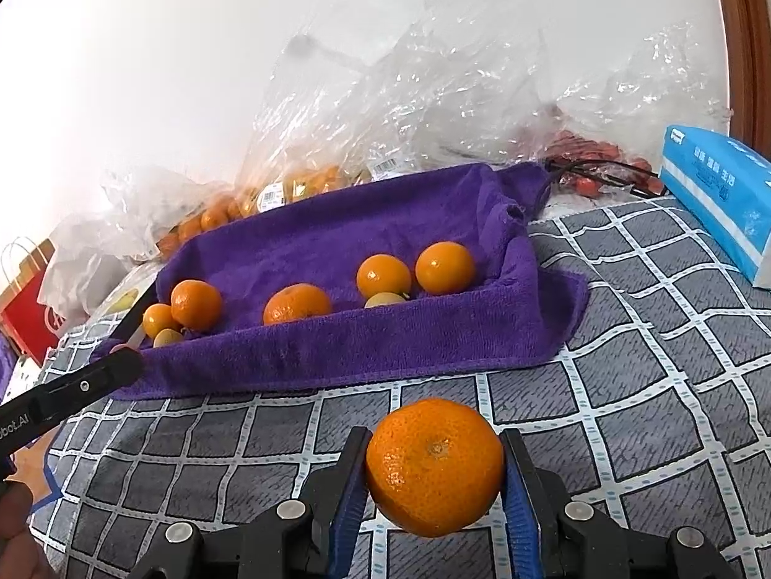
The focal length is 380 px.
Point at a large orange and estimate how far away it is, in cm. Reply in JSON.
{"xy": [433, 454], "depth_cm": 9.6}
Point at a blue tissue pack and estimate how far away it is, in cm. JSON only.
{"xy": [729, 191], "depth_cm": 17.9}
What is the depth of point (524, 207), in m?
0.303
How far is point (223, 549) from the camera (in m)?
0.065
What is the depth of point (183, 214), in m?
0.412
